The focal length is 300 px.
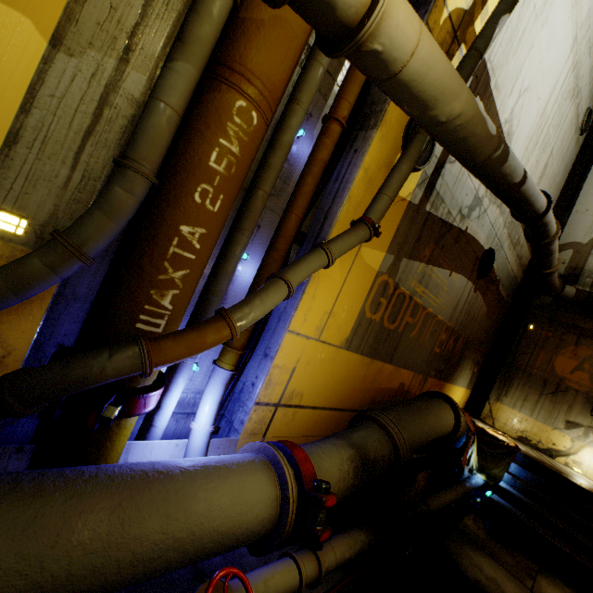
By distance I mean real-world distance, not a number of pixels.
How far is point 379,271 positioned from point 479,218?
3.64m

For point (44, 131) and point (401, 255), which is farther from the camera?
point (401, 255)

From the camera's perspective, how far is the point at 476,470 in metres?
7.45

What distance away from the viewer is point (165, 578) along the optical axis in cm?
231

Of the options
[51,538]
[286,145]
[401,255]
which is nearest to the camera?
[51,538]

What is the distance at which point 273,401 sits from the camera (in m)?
4.15

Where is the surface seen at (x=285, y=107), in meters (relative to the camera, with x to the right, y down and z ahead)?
(-0.11, -2.03, 3.20)

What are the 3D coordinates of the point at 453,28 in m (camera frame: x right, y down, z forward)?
(2.29, -3.92, 4.33)

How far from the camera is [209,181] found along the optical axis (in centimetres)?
250

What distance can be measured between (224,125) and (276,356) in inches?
106

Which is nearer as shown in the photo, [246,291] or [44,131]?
[44,131]

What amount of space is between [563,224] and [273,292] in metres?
11.9

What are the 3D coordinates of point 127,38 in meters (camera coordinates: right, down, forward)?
(-1.21, -1.85, 2.12)

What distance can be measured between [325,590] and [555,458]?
9557 millimetres

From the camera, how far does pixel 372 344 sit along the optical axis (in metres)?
5.36

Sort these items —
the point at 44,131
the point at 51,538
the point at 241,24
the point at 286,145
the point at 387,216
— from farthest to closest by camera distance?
1. the point at 387,216
2. the point at 286,145
3. the point at 241,24
4. the point at 44,131
5. the point at 51,538

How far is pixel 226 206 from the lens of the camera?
2725 millimetres

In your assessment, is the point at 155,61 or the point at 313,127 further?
the point at 313,127

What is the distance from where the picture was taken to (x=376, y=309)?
202 inches

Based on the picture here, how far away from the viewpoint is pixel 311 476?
305 centimetres

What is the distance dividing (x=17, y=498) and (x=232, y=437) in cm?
257

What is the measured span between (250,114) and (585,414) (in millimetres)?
11621

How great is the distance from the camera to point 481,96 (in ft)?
17.5
